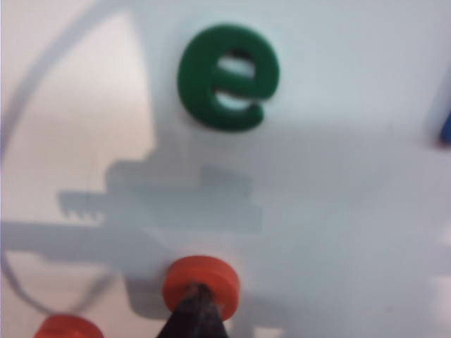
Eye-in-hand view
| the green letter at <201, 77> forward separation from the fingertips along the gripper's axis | 1.6 centimeters |
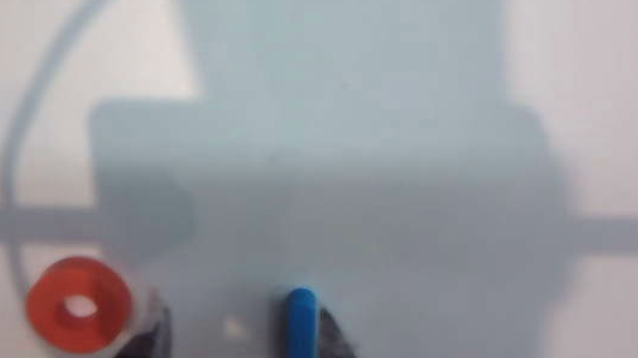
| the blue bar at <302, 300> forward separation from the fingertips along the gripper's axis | 2.9 centimeters |
